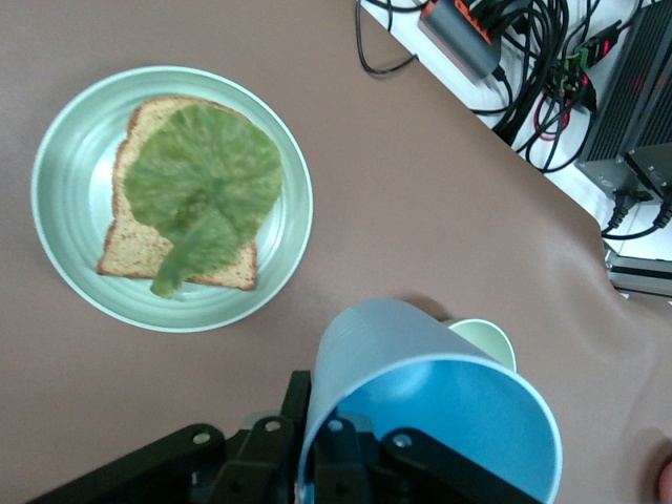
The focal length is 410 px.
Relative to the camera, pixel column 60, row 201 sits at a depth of 282mm.
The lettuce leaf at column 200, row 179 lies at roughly 306mm from the camera.
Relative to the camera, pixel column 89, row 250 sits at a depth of 296mm.
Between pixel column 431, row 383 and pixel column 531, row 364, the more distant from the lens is pixel column 531, row 364.
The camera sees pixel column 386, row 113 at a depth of 401mm.
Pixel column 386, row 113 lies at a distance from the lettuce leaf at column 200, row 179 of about 197mm.
